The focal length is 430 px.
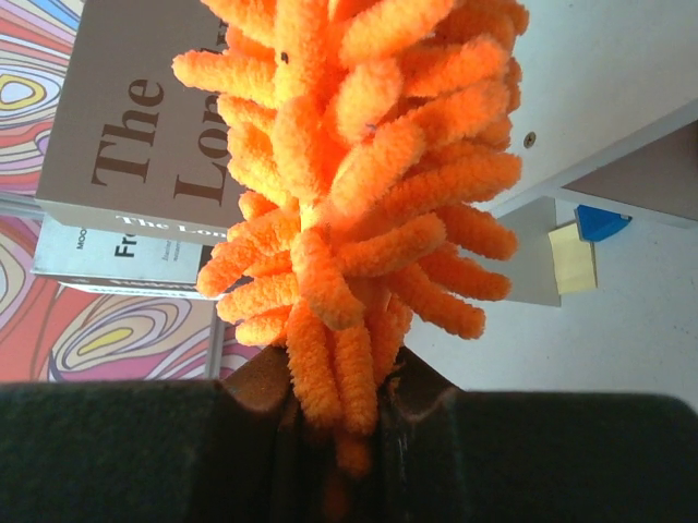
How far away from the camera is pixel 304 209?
10.1 cm

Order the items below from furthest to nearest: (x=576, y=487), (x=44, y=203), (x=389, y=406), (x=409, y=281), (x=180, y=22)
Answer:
(x=180, y=22) > (x=44, y=203) > (x=409, y=281) > (x=389, y=406) > (x=576, y=487)

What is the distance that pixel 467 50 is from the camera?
8.5 cm

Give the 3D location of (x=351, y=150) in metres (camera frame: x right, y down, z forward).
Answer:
(0.001, -0.024, 0.091)

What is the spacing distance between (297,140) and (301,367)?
4.7cm

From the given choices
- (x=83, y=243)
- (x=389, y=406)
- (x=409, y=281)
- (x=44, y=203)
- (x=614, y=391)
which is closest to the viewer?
(x=389, y=406)

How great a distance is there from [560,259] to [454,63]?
47.4cm

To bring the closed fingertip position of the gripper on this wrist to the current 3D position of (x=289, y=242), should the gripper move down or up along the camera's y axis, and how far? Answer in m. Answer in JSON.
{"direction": "up", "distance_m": 0.023}

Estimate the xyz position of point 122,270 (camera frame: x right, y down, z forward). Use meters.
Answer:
(-0.162, 0.004, 0.309)

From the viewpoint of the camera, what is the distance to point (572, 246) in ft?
1.593

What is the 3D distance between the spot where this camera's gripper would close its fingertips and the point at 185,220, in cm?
11.1

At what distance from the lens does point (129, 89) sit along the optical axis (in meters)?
0.218

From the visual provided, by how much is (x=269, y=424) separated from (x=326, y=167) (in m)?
0.054

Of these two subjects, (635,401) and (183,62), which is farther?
(183,62)

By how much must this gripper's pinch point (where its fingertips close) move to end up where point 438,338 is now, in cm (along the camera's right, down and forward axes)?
(16.2, 11.0, 60.8)

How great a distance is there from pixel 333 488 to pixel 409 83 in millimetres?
84

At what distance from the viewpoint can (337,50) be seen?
0.088 metres

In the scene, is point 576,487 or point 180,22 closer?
point 576,487

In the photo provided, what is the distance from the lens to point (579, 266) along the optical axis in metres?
0.475

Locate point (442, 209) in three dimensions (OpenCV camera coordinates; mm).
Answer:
(23, -14, 106)

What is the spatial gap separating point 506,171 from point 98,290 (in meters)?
0.371

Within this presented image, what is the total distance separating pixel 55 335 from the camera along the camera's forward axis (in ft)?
2.599

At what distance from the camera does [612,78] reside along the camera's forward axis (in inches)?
6.61

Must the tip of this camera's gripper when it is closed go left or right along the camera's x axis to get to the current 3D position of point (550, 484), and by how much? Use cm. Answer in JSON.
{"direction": "right", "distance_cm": 1.6}

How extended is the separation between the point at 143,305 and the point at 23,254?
239mm

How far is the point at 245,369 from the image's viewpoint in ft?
0.295
